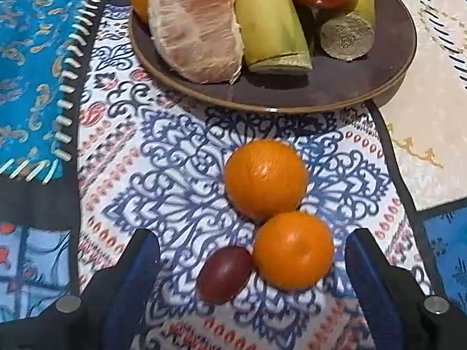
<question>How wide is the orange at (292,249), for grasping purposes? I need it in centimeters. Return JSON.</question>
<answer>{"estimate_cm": 3.3}</answer>
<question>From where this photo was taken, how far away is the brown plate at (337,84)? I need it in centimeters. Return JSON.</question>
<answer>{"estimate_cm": 19.6}</answer>
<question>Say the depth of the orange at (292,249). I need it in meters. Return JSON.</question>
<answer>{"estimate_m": 0.133}</answer>
